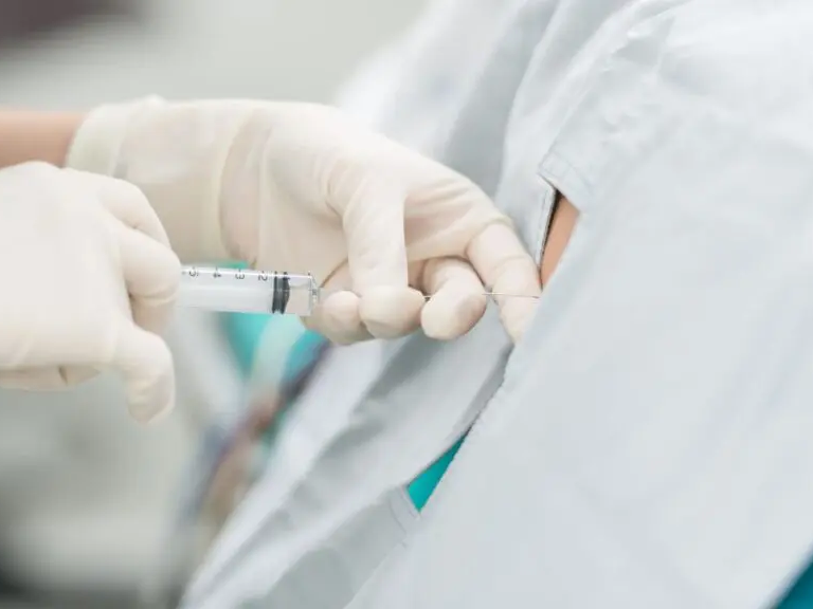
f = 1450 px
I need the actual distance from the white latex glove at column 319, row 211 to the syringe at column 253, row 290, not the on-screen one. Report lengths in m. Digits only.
0.052

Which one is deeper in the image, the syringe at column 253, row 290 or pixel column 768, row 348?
syringe at column 253, row 290

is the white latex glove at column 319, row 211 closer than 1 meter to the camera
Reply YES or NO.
YES

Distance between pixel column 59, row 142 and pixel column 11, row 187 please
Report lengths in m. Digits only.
0.161

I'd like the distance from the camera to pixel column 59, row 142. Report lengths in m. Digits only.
0.656

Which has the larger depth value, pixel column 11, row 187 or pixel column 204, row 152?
pixel column 204, row 152

